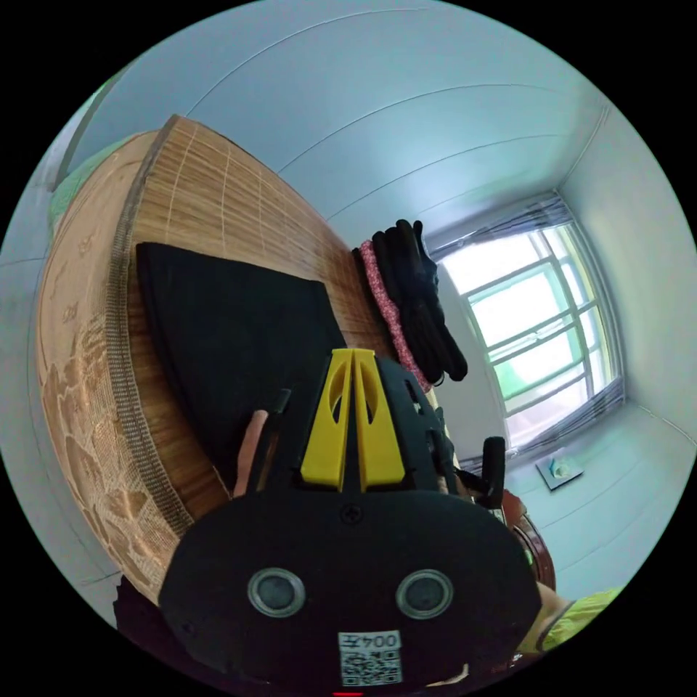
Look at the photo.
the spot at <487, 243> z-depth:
2.00 m.
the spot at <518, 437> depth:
2.12 m.
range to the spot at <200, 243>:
0.15 m.
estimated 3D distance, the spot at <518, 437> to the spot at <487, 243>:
2.60 m.
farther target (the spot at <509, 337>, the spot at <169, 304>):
The spot at <509, 337>.
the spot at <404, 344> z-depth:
0.68 m.
